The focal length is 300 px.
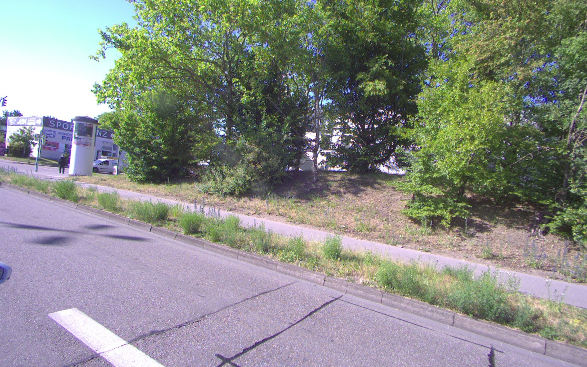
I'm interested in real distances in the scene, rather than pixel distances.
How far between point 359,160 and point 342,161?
11.1 feet

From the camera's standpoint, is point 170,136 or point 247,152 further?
point 170,136

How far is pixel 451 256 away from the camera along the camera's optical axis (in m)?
8.02

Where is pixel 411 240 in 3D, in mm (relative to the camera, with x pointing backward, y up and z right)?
(-8938, -1395, 3472)

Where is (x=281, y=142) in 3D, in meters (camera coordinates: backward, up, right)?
(-15.25, 2.41, -0.66)

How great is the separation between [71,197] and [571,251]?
1530cm

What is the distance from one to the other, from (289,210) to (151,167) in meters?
9.59

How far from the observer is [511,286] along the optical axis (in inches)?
224

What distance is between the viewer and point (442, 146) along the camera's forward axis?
30.5 feet

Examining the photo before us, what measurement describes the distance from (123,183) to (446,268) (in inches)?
680

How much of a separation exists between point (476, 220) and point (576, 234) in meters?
2.63

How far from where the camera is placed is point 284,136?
15.9 metres

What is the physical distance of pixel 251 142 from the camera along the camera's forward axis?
15.0 meters

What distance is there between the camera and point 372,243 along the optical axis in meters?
8.75

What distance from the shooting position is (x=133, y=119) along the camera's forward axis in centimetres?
1739

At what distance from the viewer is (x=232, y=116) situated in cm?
1708

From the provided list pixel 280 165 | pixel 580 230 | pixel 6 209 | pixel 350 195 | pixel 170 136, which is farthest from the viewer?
pixel 170 136

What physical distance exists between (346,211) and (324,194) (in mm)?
1924

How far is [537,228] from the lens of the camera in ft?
28.8

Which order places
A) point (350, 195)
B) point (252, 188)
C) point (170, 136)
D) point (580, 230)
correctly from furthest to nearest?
point (170, 136) → point (252, 188) → point (350, 195) → point (580, 230)

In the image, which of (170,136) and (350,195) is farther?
(170,136)

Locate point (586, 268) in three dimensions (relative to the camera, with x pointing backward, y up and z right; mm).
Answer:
(-7164, -1766, 6922)

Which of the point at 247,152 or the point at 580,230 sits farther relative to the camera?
the point at 247,152
